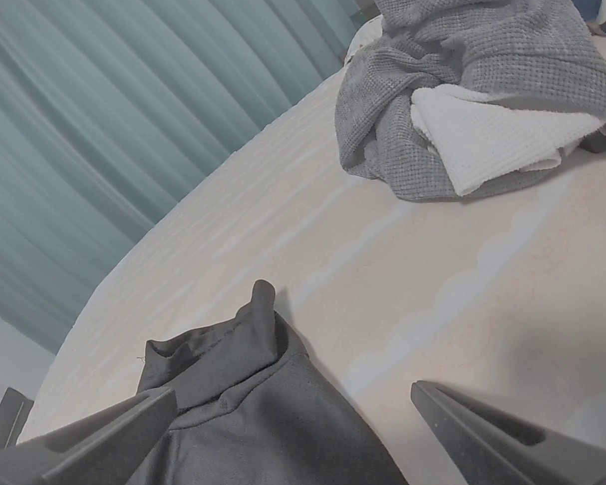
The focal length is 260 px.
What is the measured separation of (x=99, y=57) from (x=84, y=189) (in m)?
0.688

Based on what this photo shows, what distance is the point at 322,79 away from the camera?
47.41 inches

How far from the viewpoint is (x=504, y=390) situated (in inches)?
2.80

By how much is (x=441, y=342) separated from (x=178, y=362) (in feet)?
0.572

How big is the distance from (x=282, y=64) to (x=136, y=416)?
55.30 inches

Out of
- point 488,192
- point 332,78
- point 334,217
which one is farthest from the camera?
point 332,78

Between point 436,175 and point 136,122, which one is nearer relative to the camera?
point 436,175

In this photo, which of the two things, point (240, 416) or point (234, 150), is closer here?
point (240, 416)

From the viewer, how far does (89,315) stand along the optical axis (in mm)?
708

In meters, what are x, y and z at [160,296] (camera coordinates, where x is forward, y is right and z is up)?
(0.345, -0.211, -0.079)

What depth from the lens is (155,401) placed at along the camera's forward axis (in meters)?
0.070

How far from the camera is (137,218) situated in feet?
4.146

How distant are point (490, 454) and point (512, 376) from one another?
0.139ft

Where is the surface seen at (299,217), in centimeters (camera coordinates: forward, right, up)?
(25.1, -0.3, 2.4)

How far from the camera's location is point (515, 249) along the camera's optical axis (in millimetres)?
105

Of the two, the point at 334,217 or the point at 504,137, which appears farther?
the point at 334,217

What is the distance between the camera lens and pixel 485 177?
0.121 metres

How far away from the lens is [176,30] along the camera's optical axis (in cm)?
91.8

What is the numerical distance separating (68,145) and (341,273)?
5.165ft

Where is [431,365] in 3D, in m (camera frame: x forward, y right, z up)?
(0.095, 0.054, -0.050)

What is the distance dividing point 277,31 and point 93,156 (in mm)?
1110

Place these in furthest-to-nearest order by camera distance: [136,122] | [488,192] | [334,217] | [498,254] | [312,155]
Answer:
1. [136,122]
2. [312,155]
3. [334,217]
4. [488,192]
5. [498,254]

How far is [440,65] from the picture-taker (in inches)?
6.50
